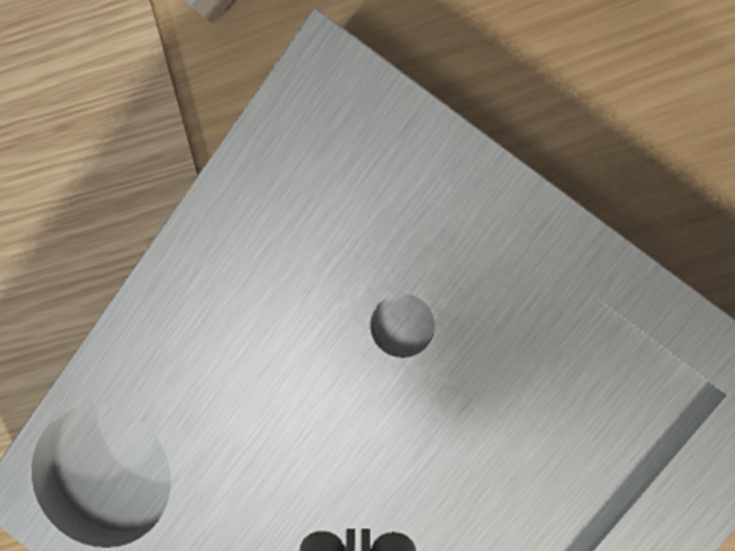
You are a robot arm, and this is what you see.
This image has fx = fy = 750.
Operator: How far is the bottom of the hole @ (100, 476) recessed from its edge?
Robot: 1.2 cm
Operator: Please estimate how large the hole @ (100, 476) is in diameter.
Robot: 4.2 cm
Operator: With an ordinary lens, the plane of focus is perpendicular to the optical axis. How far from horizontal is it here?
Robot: 7 degrees
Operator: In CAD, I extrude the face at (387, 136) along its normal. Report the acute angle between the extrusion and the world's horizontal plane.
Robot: 90 degrees
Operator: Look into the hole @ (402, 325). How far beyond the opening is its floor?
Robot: 1.0 cm
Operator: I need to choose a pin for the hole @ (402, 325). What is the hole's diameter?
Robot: 1.7 cm
